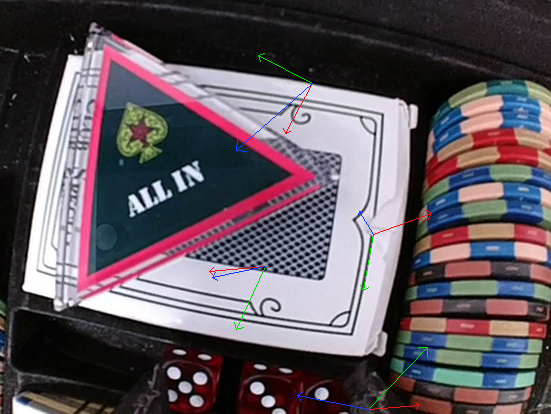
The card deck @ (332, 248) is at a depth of 89 mm.
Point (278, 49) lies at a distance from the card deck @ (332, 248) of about 48 mm.
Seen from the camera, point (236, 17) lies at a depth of 82 mm.
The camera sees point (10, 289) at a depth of 95 mm.
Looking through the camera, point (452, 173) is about 88 mm away.
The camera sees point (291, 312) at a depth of 90 mm.
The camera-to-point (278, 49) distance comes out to 93 mm.
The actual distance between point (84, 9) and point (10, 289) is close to 78 mm.
